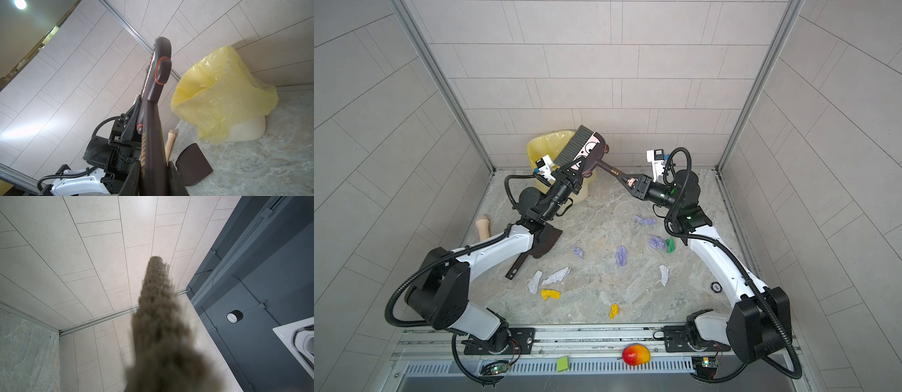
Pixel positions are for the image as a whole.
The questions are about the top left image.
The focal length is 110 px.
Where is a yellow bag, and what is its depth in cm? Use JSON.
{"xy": [212, 105], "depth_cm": 30.1}
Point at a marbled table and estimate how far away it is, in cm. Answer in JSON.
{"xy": [263, 170], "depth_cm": 31.5}
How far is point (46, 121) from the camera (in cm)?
66.0
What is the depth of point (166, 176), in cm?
7.8
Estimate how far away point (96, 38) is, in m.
0.718
